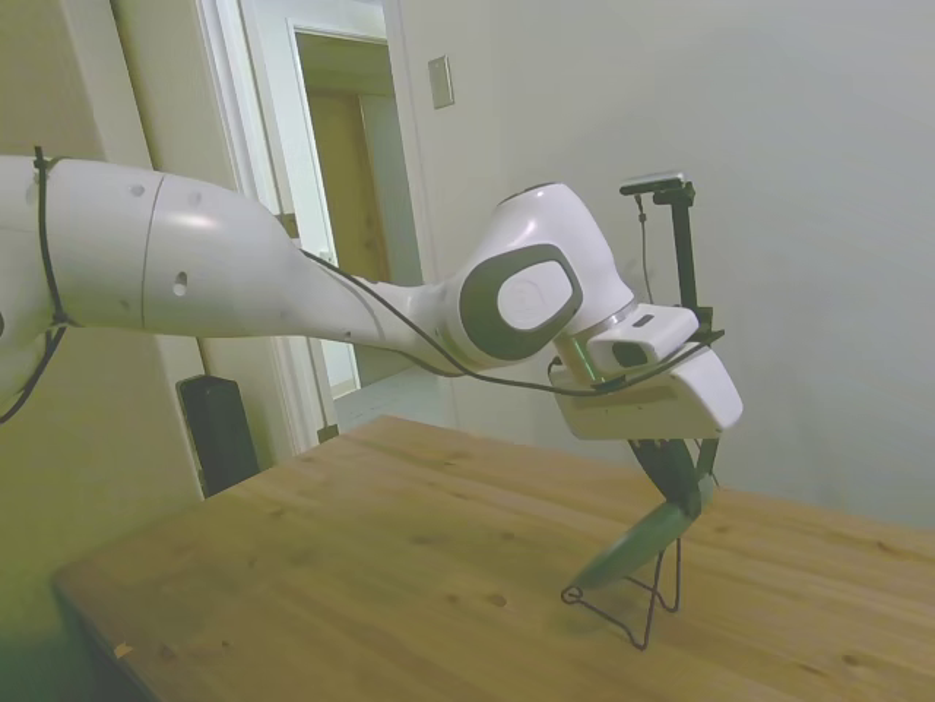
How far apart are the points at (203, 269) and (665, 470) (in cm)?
43.0
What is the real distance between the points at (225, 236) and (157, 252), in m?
0.04
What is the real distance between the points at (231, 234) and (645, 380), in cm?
34.4
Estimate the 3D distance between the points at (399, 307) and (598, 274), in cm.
18.5
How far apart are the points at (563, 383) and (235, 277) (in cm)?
34.1
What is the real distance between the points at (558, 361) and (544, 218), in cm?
17.5
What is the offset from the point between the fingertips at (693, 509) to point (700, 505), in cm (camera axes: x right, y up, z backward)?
0.4, 0.6, 0.7
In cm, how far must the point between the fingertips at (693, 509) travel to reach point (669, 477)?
4.7
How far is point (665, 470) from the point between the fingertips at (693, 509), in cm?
5.5
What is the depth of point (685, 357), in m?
0.46
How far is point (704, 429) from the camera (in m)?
0.47
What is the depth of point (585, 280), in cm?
49.0
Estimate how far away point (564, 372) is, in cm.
59.6
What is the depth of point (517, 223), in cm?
48.0
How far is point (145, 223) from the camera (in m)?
0.35
